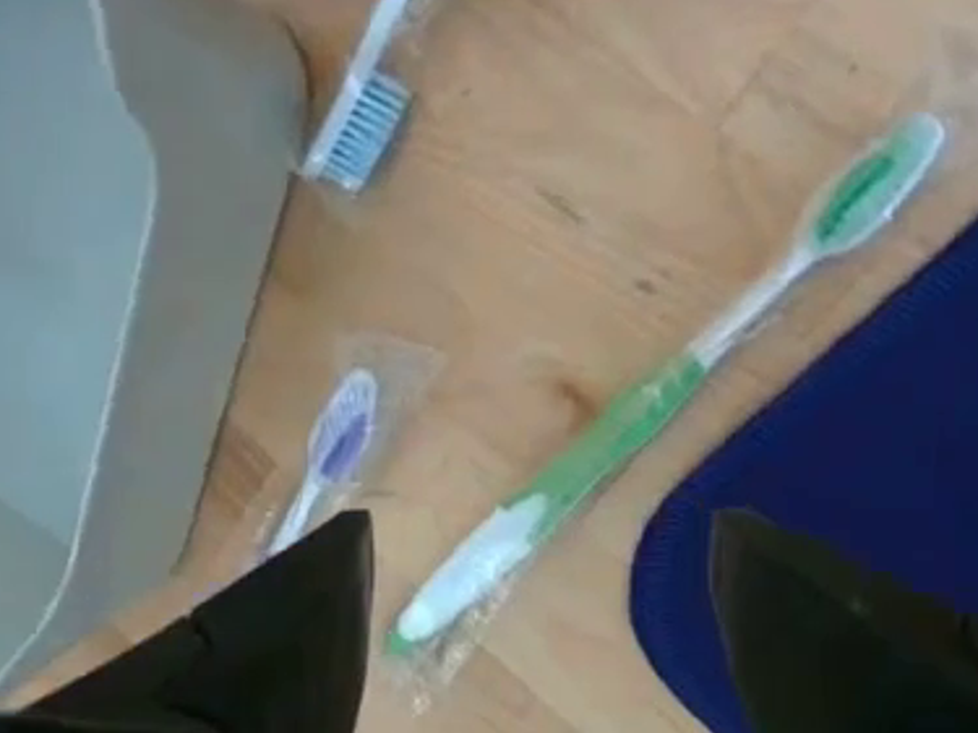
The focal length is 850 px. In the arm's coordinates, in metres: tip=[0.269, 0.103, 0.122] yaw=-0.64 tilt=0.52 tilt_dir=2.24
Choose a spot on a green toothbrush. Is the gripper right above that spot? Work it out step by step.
Green toothbrush: at (663, 408)
Where the gripper would land: (722, 387)
Error right in the image ≈ -0.013 m
Error up in the image ≈ -0.006 m
Image right, in the arm's axes = (cos(yaw), sin(yaw)) = (cos(-0.64), sin(-0.64)) = (0.802, -0.597)
Image up, in the arm's axes = (-sin(yaw), cos(yaw)) = (0.597, 0.802)
Move = error right × image right + error up × image up = -0.013 × (0.802, -0.597) + (-0.006) × (0.597, 0.802) = (-0.014, 0.003) m
New position = tip + move = (0.269, 0.103) + (-0.014, 0.003) = (0.255, 0.106) m
Length of the move = √((-0.014)² + 0.003²) = 0.014 m
Lined up (within 0.02 m)? 0.014 < 0.02, so yes
